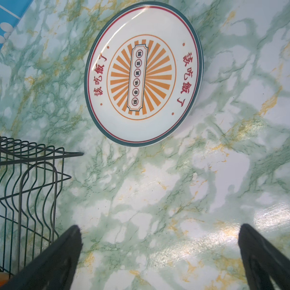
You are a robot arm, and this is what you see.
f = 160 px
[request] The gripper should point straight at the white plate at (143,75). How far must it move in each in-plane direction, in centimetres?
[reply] Move 2 cm to the left and 6 cm up to align with the white plate at (143,75).
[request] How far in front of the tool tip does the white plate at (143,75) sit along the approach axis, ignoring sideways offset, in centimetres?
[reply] The white plate at (143,75) is 18 cm ahead.
